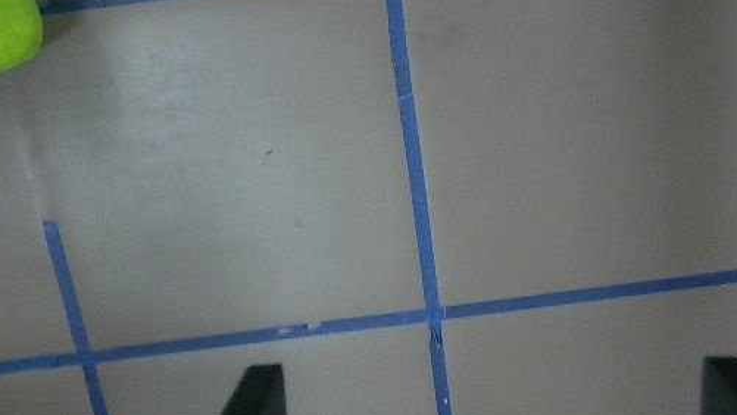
1. sideways + vertical offset from gripper axis to the green apple
Measure in centimeters.
left: 24.7, up: 9.7
2. How far is the green apple in front of your fingers, counting only the direction they point (centimeters)?
21.8
